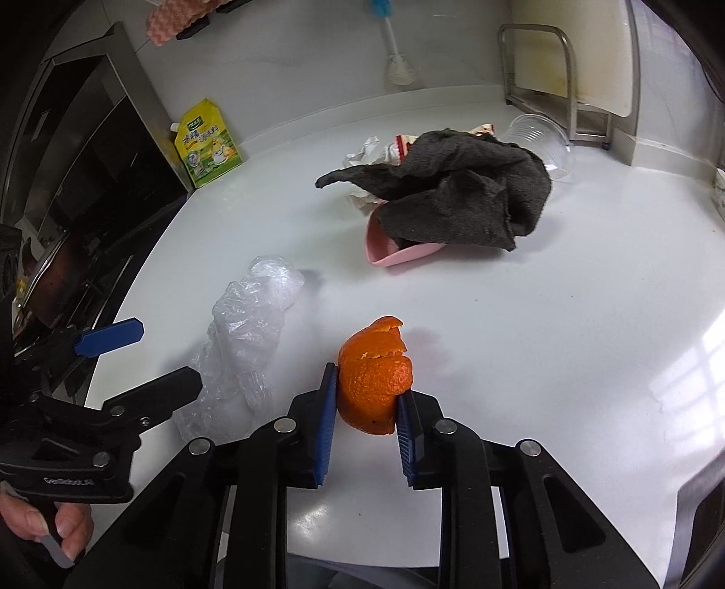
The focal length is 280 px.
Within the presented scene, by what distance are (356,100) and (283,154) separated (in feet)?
0.555

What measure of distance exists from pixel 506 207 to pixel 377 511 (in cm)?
17.7

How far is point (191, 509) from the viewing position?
43mm

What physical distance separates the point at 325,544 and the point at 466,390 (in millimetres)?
109

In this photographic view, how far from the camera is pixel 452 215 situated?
14.6 cm

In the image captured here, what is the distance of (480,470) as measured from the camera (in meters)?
0.058

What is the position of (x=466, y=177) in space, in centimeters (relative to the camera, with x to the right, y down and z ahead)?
(5.4, -6.9, 12.9)

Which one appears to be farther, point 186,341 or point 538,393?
point 186,341

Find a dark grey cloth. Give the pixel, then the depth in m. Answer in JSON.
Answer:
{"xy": [458, 195], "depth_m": 0.138}

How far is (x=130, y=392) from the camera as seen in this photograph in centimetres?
8.4

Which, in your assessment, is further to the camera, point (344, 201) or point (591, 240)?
point (344, 201)

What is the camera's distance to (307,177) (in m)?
0.326

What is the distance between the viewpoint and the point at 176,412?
0.167 meters

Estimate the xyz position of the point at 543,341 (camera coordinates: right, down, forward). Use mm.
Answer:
(101, 18, 133)

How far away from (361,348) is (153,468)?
20.0cm

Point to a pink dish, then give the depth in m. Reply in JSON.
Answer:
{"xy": [399, 252], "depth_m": 0.170}

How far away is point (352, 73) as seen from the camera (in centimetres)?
36.3

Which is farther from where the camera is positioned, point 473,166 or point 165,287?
point 165,287

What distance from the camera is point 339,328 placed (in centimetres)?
17.7

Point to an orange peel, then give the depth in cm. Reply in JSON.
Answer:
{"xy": [374, 378], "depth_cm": 10.3}
